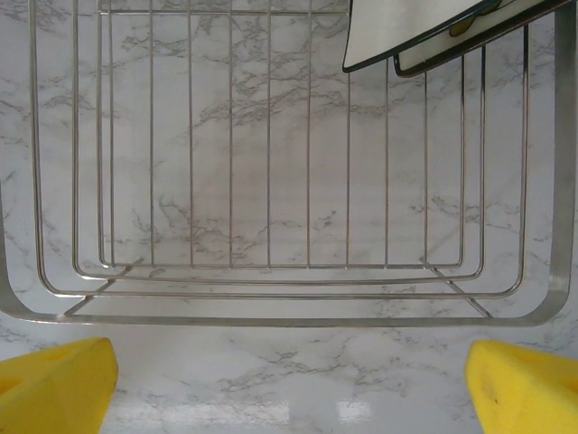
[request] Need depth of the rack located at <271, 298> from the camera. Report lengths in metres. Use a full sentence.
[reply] The range from the camera to the rack located at <271, 298> is 0.286 metres.
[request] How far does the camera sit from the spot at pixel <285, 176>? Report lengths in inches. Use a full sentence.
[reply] The estimated depth of the spot at pixel <285, 176> from the camera is 11.7 inches.
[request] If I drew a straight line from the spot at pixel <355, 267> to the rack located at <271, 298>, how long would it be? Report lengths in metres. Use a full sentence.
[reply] The vector from the spot at pixel <355, 267> to the rack located at <271, 298> has a length of 0.074 metres.
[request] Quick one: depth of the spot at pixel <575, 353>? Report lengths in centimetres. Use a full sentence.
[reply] The camera is separated from the spot at pixel <575, 353> by 29.9 centimetres.
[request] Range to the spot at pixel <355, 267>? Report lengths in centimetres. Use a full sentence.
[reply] The spot at pixel <355, 267> appears at a camera distance of 29.7 centimetres.
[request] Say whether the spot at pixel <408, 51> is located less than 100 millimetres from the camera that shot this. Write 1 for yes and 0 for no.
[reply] 0
